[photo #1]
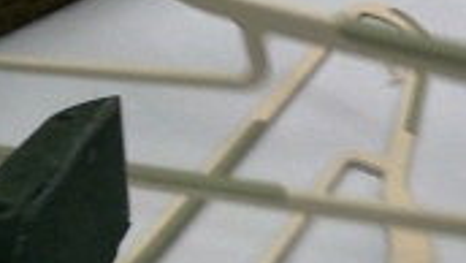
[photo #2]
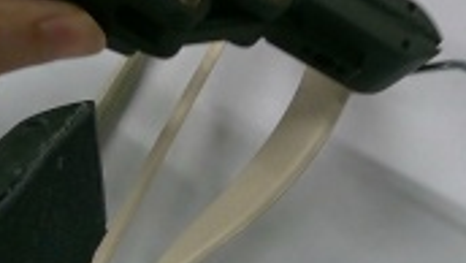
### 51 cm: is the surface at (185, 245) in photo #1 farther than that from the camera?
Nope.

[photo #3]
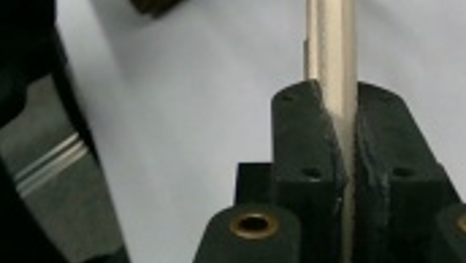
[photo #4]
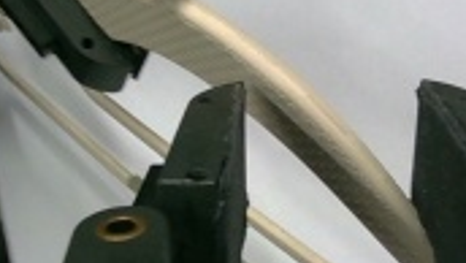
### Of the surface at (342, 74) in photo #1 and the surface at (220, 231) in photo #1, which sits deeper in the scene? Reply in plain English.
The surface at (342, 74) in photo #1 is further away.

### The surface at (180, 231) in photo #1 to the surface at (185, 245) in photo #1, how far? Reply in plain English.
About 0.9 cm, straight-line.

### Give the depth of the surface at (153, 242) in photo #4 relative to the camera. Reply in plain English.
Depth: 6.7 cm.

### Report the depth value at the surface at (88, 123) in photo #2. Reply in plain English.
9.4 cm or so.

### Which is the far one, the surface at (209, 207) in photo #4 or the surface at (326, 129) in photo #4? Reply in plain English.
Looks like the surface at (326, 129) in photo #4.

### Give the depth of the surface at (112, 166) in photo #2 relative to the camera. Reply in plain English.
Roughly 23.8 cm.

